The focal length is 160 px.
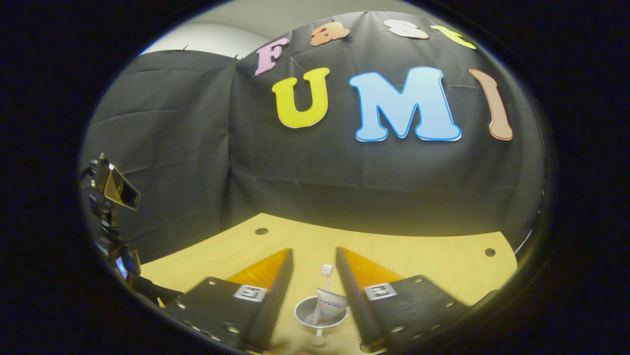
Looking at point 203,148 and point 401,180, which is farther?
point 203,148

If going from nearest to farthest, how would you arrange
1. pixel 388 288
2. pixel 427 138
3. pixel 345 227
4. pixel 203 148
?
pixel 388 288 → pixel 427 138 → pixel 345 227 → pixel 203 148

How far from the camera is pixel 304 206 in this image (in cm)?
68.8

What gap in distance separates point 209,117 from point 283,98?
471mm

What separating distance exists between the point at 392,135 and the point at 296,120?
1.312ft

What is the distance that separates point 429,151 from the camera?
15.15 inches

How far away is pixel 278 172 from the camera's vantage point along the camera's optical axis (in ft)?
2.39

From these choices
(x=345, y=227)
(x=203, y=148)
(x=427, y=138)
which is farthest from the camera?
(x=203, y=148)

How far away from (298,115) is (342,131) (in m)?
0.22

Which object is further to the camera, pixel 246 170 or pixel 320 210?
pixel 246 170

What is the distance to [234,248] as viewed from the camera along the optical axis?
17.26 inches

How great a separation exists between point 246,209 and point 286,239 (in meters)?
0.49

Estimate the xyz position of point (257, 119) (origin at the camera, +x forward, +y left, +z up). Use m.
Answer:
(0.735, 0.301, 0.376)

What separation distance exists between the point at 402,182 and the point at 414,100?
0.31 meters

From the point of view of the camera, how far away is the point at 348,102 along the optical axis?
0.50 metres

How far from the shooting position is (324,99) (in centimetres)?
55.0

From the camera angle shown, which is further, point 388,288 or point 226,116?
point 226,116

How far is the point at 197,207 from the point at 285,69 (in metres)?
0.97

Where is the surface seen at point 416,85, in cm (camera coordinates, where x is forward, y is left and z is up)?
(33.8, -33.3, 35.9)

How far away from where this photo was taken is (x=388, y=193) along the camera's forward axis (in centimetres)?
49.0

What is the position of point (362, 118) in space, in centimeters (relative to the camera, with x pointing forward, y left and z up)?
(48.9, -16.8, 24.8)

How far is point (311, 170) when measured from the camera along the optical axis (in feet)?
2.09

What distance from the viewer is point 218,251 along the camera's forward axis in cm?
40.6
